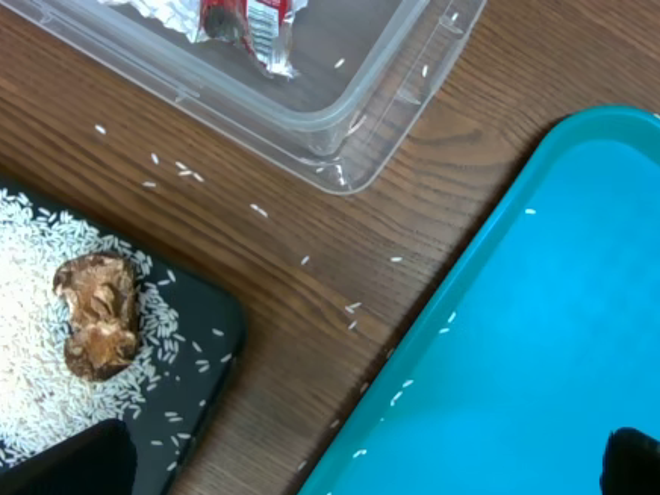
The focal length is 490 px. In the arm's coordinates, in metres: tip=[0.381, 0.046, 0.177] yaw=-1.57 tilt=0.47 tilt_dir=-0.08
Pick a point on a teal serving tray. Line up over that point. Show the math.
Teal serving tray: at (639, 308)
Spot straight below the gripper: (353, 338)
Error right in the picture ≈ 0.163 m
Error up in the picture ≈ 0.020 m
Picture right, in the arm's axes = (cos(yaw), sin(yaw)) = (cos(-1.57), sin(-1.57)) = (0.001, -1.000)
Picture up, in the arm's axes = (-sin(yaw), cos(yaw)) = (1.000, 0.001)
Move = error right · picture right + error up · picture up = 0.163 · (0.001, -1.000) + 0.020 · (1.000, 0.001) = (0.020, -0.163) m
Goal = tip + move = (0.381, 0.046) + (0.020, -0.163) = (0.401, -0.117) m
Distance to move = √(0.020² + (-0.163)²) = 0.164 m
Lined up before moving (within 0.02 m)? 0.164 ≥ 0.02, so no
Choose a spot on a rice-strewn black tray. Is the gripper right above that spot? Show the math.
Rice-strewn black tray: at (185, 394)
Spot straight below the gripper: (353, 338)
Error right in the picture ≈ -0.093 m
Error up in the picture ≈ -0.031 m
Picture right, in the arm's axes = (cos(yaw), sin(yaw)) = (cos(-1.57), sin(-1.57)) = (0.001, -1.000)
Picture up, in the arm's axes = (-sin(yaw), cos(yaw)) = (1.000, 0.001)
Move = error right · picture right + error up · picture up = -0.093 · (0.001, -1.000) + (-0.031) · (1.000, 0.001) = (-0.031, 0.093) m
Goal = tip + move = (0.381, 0.046) + (-0.031, 0.093) = (0.350, 0.139) m
Distance to move = √((-0.031)² + 0.093²) = 0.098 m
Lined up (within 0.02 m)? 0.098 ≥ 0.02, so no
